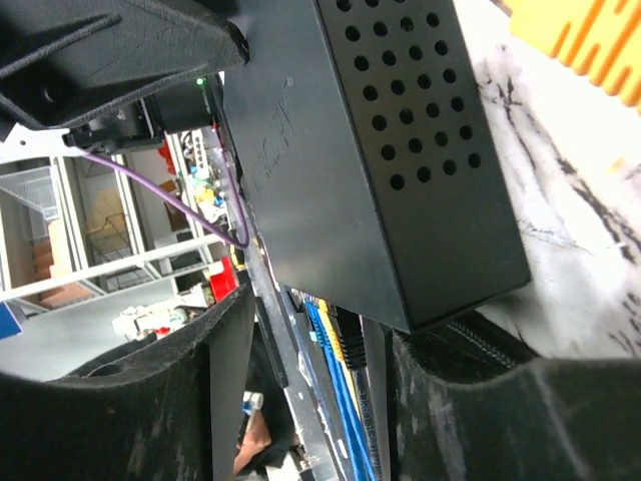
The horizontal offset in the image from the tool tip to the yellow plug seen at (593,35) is 3.8 cm right.
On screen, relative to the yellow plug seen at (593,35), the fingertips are lower.
